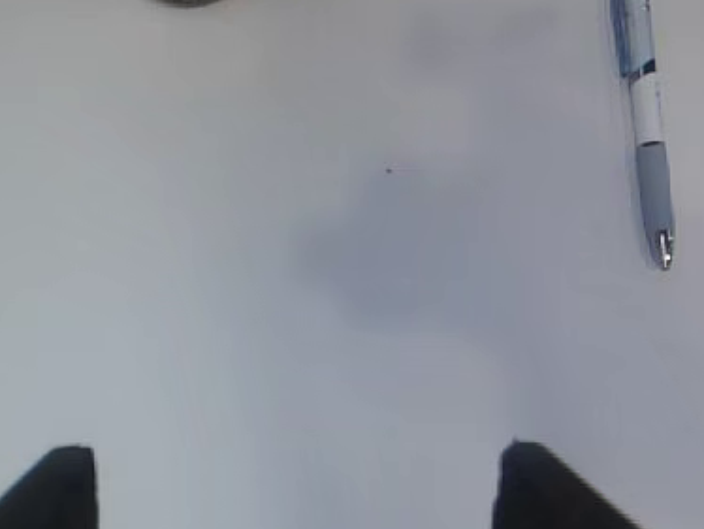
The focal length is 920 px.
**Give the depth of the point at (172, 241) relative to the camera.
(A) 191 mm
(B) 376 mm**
(B)

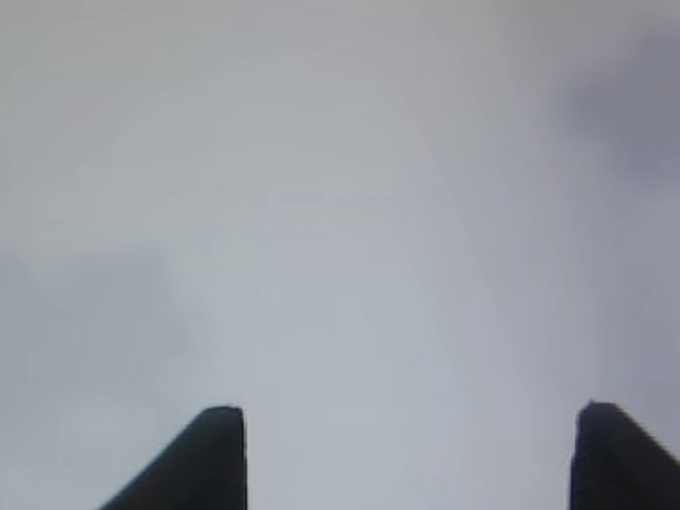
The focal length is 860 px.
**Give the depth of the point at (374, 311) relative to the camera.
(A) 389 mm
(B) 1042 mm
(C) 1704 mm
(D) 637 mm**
(A)

